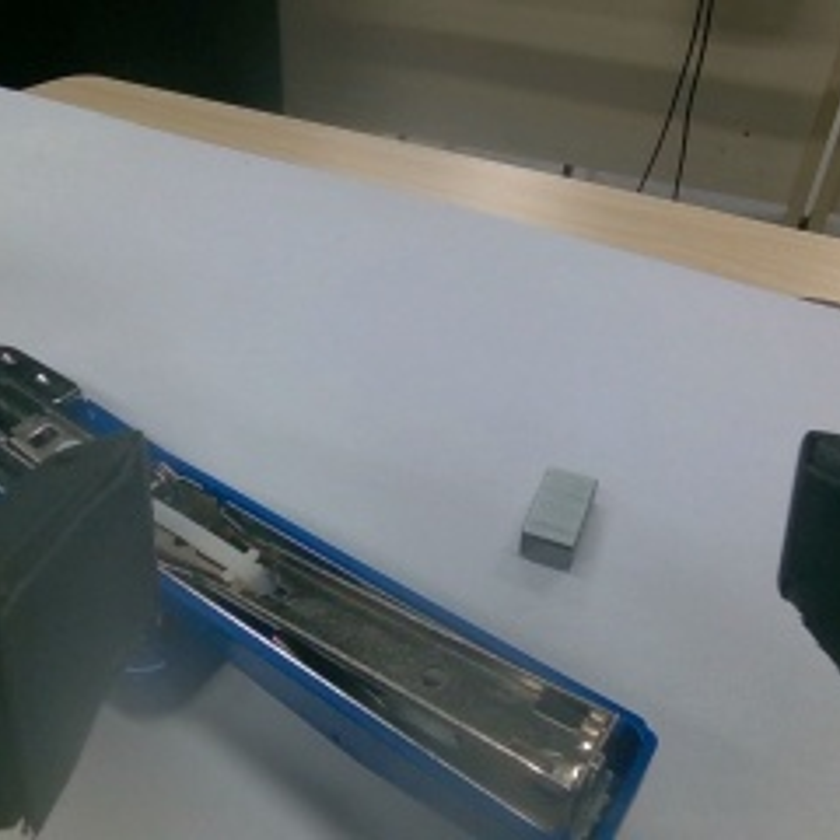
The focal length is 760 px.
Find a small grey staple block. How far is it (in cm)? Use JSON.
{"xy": [565, 491], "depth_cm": 18.7}
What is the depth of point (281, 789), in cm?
14.1
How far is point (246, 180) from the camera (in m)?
0.35
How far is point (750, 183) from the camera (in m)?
1.28
